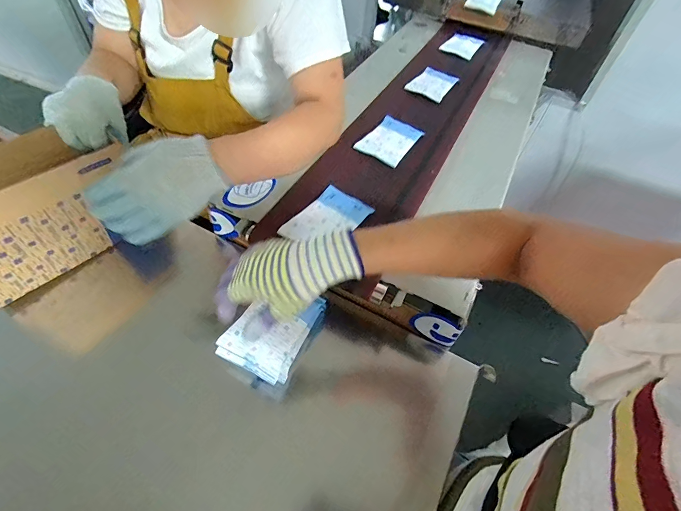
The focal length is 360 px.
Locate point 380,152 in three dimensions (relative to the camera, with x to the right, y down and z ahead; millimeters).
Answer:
(73, -187, 657)

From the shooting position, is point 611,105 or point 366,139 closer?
point 366,139

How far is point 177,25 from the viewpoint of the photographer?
0.584 meters

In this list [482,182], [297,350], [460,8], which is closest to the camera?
[297,350]

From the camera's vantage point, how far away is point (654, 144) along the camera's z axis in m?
1.223

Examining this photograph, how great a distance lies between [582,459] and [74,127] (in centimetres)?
66.3

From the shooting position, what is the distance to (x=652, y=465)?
177 millimetres

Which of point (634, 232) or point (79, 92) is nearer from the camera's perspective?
point (79, 92)

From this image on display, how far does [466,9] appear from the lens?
1.038m

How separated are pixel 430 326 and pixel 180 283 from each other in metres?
0.468

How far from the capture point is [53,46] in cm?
180.7

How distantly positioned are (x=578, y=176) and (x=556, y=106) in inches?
10.36

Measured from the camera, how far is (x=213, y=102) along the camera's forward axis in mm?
632

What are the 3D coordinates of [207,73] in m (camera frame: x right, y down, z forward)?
(-0.221, -0.301, 0.603)

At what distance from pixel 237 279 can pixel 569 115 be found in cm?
121.8

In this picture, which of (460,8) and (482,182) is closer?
(460,8)

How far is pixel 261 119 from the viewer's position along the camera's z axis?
648mm

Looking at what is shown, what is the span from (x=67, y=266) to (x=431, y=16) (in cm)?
117.0

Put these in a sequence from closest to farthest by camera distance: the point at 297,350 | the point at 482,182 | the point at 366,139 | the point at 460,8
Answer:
the point at 297,350 → the point at 366,139 → the point at 460,8 → the point at 482,182

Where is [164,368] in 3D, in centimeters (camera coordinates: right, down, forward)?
(-34.8, 22.3, 71.7)

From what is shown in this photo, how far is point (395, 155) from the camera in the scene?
65.7 centimetres

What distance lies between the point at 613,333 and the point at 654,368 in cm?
2.6

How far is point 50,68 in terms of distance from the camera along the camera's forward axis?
74.83 inches
